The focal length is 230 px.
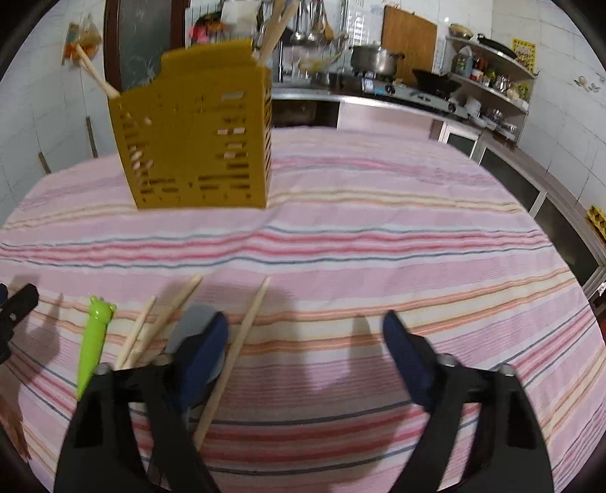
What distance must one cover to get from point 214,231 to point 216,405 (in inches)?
5.31

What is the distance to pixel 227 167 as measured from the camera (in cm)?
18.8

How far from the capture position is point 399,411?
0.320 feet

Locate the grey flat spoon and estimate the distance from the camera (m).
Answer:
[188, 321], 0.124 m

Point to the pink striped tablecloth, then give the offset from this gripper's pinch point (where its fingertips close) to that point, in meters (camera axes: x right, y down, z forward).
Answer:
(378, 247), offset (0.059, -0.038, 0.054)

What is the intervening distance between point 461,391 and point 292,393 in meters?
0.084

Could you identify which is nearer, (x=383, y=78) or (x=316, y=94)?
(x=316, y=94)

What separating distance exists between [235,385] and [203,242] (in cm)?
11.4

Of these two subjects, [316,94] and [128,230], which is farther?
[316,94]

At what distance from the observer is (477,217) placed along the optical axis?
22.5cm

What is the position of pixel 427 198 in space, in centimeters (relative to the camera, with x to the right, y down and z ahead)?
(14.6, -6.1, 24.6)

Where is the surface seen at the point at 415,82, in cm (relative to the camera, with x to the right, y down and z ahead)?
(76.3, -114.2, 115.5)

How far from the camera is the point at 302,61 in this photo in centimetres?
104.2

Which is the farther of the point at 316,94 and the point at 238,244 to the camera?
the point at 316,94

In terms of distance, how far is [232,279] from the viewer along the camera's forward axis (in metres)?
0.152

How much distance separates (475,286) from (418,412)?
11.7cm

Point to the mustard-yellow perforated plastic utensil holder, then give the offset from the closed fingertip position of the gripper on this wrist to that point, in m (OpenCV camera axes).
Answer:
[197, 133], offset (-0.090, -0.133, 0.034)

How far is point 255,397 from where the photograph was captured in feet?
0.336

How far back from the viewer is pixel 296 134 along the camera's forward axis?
0.342 meters

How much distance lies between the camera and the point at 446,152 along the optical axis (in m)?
0.372
